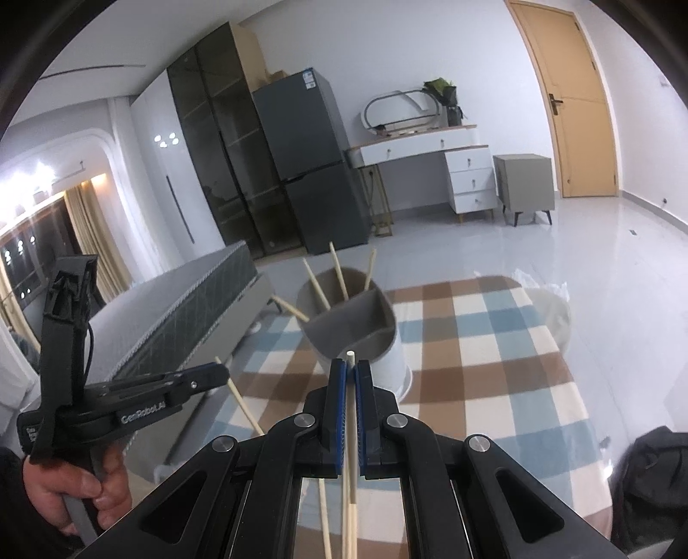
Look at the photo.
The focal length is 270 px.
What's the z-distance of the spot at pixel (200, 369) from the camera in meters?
0.18
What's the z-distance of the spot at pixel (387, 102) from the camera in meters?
1.71
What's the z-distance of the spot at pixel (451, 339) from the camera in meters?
0.42
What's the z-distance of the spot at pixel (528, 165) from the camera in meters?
1.25
